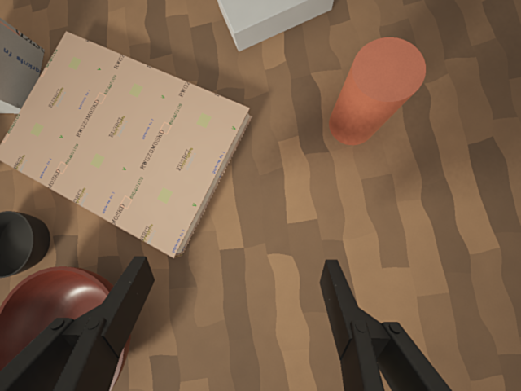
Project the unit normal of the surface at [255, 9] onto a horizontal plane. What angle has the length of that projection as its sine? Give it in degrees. 0°
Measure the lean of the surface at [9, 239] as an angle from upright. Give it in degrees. 90°
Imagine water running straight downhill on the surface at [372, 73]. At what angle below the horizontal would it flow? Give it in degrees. 0°
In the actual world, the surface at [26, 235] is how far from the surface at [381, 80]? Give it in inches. 12.7 inches
